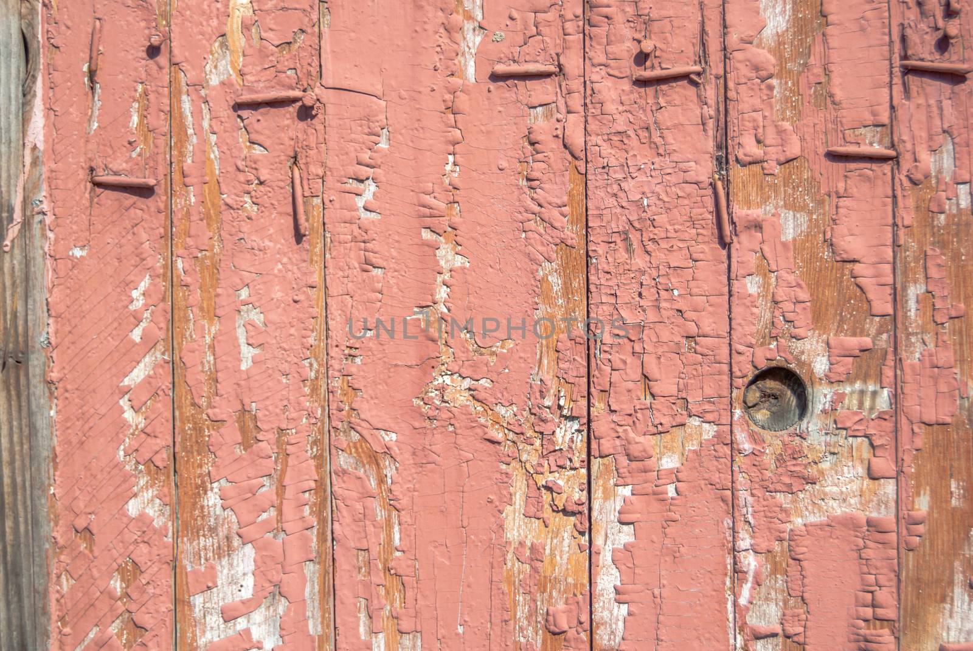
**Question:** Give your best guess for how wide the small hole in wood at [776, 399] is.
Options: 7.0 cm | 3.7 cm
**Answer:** 3.7 cm

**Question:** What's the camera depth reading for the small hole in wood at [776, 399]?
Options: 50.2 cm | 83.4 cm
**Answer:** 50.2 cm

